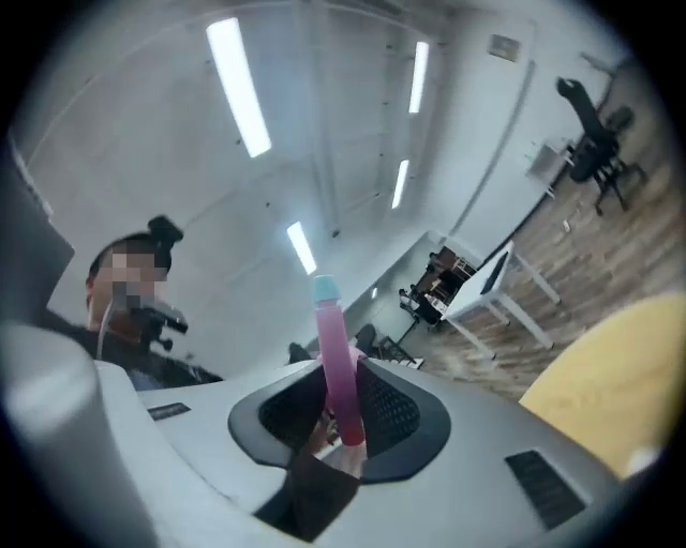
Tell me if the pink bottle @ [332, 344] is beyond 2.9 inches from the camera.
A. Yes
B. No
A

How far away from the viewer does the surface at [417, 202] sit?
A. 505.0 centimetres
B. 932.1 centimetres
A

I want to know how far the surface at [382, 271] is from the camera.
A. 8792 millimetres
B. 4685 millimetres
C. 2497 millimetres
B

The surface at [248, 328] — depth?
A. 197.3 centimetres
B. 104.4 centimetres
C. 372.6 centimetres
C

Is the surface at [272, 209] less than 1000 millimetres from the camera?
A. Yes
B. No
B

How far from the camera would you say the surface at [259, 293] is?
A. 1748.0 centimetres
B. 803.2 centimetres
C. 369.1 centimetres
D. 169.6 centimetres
C

